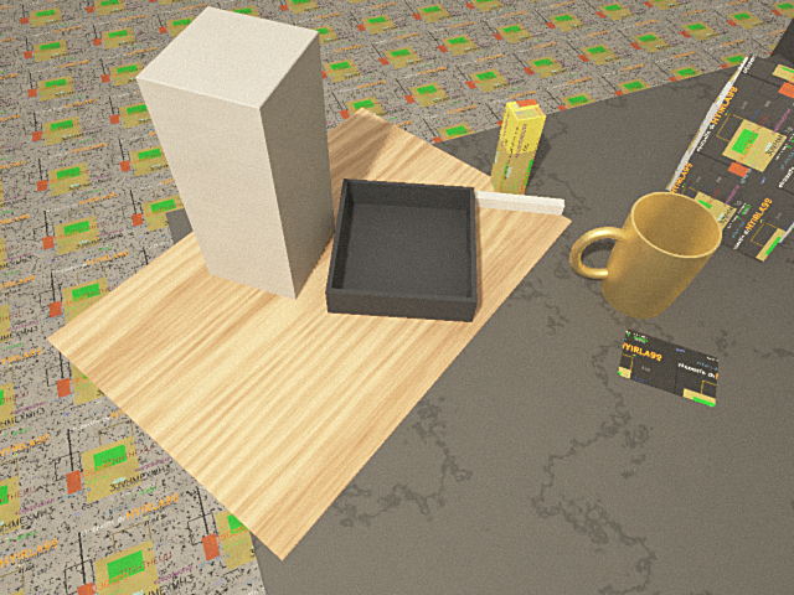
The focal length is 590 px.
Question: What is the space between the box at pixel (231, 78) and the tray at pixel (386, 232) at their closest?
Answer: about 0.6 centimetres

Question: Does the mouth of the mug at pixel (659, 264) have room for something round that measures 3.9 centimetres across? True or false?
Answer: true

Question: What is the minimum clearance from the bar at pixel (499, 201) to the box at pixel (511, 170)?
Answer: about 0.5 centimetres

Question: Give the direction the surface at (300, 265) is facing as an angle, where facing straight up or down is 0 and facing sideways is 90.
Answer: about 90 degrees

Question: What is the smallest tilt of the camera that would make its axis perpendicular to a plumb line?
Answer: about 55 degrees

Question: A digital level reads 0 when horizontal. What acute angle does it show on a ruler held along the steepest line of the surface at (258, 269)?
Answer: about 90 degrees

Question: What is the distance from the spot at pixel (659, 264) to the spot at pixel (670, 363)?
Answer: about 10.3 centimetres

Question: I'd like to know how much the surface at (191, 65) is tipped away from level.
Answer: about 0 degrees

